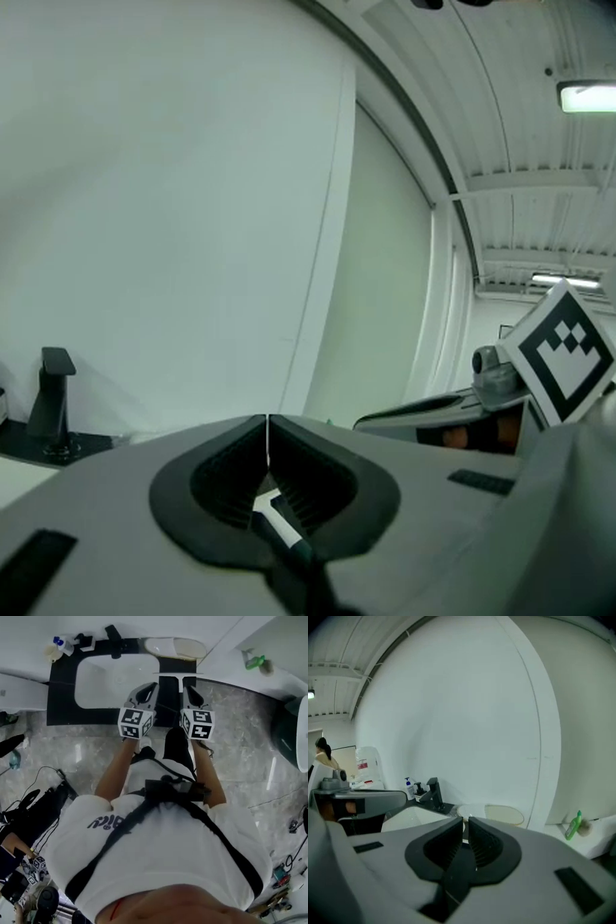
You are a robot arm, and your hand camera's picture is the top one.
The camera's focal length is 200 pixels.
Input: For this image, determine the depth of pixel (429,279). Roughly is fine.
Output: ~178 centimeters
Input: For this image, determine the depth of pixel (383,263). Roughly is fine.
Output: ~113 centimeters
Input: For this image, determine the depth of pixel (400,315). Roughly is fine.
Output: ~132 centimeters
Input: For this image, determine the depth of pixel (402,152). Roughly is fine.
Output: ~134 centimeters
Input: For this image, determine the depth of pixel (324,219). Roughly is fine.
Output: ~58 centimeters
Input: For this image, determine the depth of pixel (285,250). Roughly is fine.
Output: ~50 centimeters
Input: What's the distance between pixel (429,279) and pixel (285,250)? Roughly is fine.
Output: ~174 centimeters
